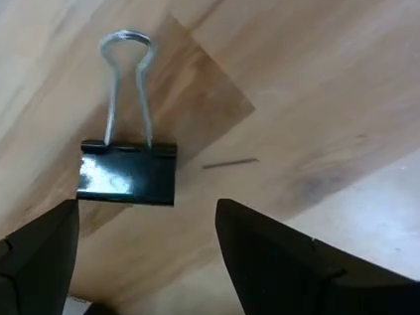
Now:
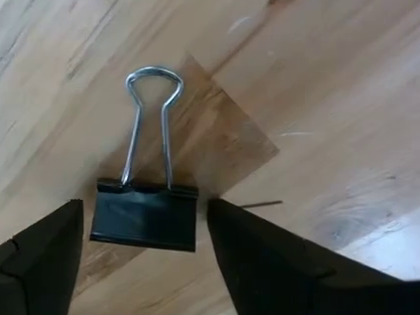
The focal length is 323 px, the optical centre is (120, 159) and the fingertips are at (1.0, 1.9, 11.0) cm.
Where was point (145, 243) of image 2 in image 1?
[128, 200]
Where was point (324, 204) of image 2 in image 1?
[298, 162]
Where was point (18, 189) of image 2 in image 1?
[8, 146]
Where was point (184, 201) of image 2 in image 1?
[163, 159]
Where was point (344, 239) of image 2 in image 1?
[317, 197]
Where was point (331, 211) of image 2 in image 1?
[305, 169]
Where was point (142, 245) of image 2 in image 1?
[126, 202]
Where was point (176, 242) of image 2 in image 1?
[157, 198]
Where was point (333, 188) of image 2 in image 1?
[307, 146]
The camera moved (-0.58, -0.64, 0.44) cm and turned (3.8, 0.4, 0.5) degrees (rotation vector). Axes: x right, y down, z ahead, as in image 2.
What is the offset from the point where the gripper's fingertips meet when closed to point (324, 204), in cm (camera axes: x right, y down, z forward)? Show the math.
Same point in image 1: (298, 162)
Lens distortion: small
With the camera's turn undone = (298, 162) rotated by (-3.8, -0.4, -0.5) degrees = (296, 182)
Parallax in x = 296 - 324 = -28 px
Pixels from centre = 296 - 120 = 176 px
Depth = (focal length * move right - pixels from centre * move ahead) / parallax = (323 * (-0.58) - 176 * 0.44) / (-28) = (-187.34 - 77.44) / (-28) = -264.78 / (-28) = 9.5 cm
Right of the camera = (x - centre x) * depth / focal length = (324 - 120) * 9.5 / 323 = 6.0 cm
Down from the camera = (y - centre y) * depth / focal length = (204 - 159) * 9.5 / 323 = 1.3 cm
Offset = (right, down, depth) - fingertips = (6.0, 1.3, 9.5) - (1.0, 1.9, 11.0) = (5.0, -0.6, -1.5) cm
Between the fingers? no
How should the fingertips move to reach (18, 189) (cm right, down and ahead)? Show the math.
Same point in image 1: (8, 146)
Lens distortion: small
With the camera's turn undone = (8, 146) rotated by (-3.8, -0.4, -0.5) degrees = (5, 168)
Parallax in y = 168 - 189 = -21 px
Pixels from centre = 168 - 159 = 9 px
Depth = (focal length * move down - pixels from centre * move ahead) / parallax = (323 * (-0.64) - 9 * 0.44) / (-21) = (-206.72 - 3.96) / (-21) = -210.68 / (-21) = 10.0 cm
Right of the camera = (x - centre x) * depth / focal length = (18 - 120) * 10.0 / 323 = -3.2 cm
Down from the camera = (y - centre y) * depth / focal length = (189 - 159) * 10.0 / 323 = 0.9 cm
Offset = (right, down, depth) - fingertips = (-3.2, 0.9, 10.0) - (1.0, 1.9, 11.0) = (-4.2, -1.0, -1.0) cm
Between the fingers? maybe
